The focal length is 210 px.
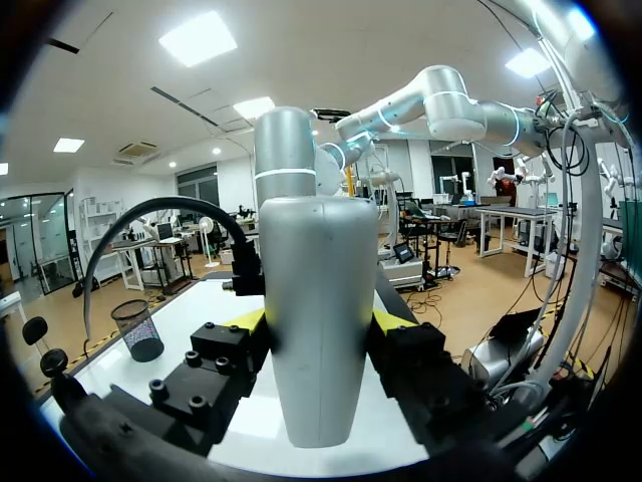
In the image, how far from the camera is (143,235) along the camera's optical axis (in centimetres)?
291.6

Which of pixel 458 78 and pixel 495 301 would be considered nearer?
pixel 458 78

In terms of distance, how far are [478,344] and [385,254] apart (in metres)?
1.646

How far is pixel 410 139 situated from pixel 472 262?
3.763 m

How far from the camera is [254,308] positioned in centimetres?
47.4

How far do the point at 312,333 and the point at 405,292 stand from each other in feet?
7.280

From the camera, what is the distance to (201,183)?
17.432 feet

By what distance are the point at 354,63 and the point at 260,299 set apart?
2.690 m

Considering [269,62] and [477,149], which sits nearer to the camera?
[269,62]

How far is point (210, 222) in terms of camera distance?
12.627ft

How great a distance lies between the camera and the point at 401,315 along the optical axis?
387mm

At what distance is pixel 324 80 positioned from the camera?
2324mm

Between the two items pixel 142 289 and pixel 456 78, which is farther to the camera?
pixel 142 289

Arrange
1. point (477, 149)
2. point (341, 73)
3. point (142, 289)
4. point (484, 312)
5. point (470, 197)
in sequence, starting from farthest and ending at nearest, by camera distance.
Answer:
1. point (477, 149)
2. point (470, 197)
3. point (142, 289)
4. point (341, 73)
5. point (484, 312)

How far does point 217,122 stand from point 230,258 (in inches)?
100.71

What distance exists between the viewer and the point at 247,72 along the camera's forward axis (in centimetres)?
184.8

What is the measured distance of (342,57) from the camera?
1.785m

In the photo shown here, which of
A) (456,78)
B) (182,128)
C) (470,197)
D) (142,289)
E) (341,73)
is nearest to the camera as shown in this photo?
(456,78)

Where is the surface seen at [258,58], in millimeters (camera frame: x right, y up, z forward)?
(-670, 1892, 1616)

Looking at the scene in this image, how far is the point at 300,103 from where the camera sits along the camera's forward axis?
297.0cm

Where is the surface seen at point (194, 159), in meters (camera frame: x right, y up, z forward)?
(-3.305, 1.979, 4.574)

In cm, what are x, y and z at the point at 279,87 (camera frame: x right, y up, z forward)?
(-56.8, 201.9, 236.6)

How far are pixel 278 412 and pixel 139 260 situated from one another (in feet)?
18.079
